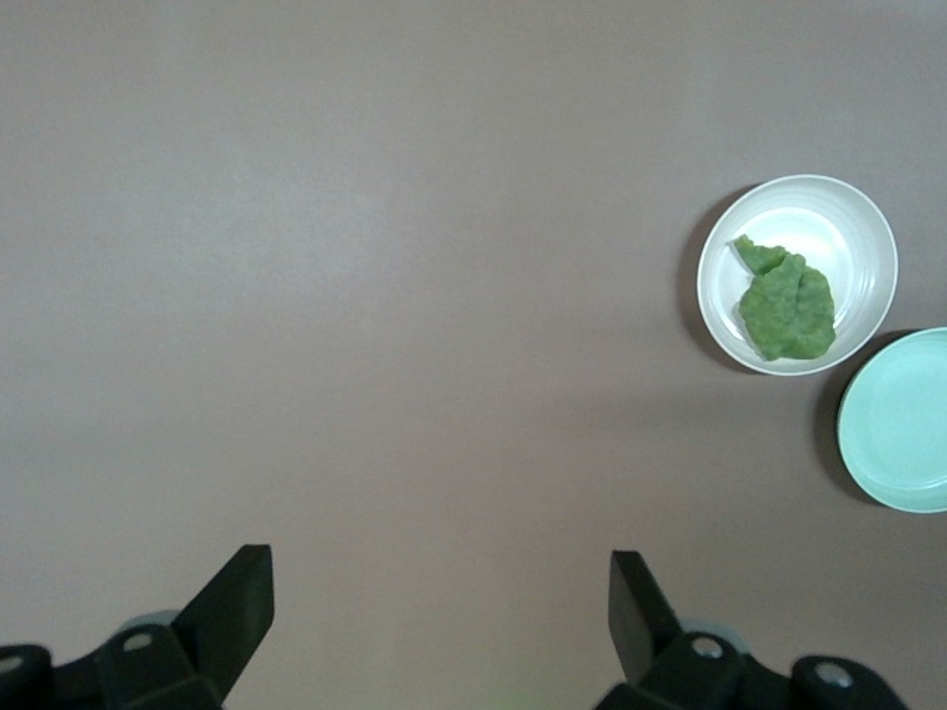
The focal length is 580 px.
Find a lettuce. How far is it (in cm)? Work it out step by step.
Pixel: (787, 303)
Endpoints: (784, 249), (786, 359)
Size in the image = √((786 − 784)² + (359 − 249)²) = 110 px
Physical size ≈ 11.2 cm
Depth = focal length × physical size ÷ size in the image = 580 × 11.2 ÷ 110 = 59.1 cm
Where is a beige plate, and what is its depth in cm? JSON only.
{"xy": [857, 222], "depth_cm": 56.5}
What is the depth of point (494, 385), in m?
0.612
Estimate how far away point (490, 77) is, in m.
0.562
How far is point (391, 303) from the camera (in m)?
0.599
